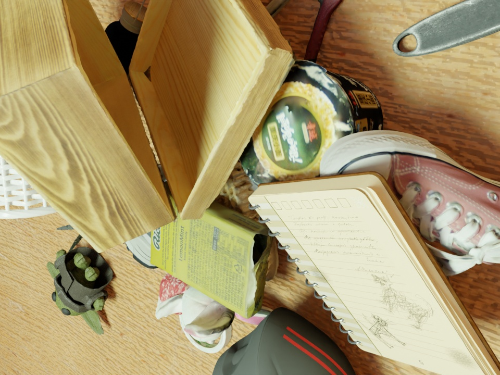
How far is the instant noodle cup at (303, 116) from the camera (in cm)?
49.5
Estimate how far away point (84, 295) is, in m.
0.85
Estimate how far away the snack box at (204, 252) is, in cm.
60.0
